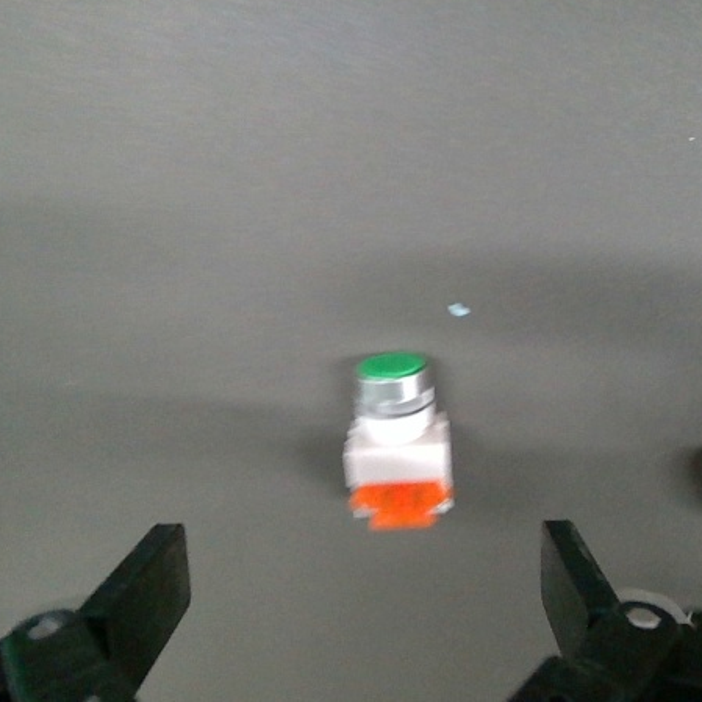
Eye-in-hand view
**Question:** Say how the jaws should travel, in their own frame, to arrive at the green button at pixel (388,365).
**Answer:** Right 0.4cm, up 4.4cm, forward 7.2cm

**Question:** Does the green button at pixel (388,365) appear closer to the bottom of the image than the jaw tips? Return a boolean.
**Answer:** False

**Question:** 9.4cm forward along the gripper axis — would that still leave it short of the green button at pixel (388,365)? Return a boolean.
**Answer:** False

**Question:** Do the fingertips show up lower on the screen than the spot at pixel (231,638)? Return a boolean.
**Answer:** False

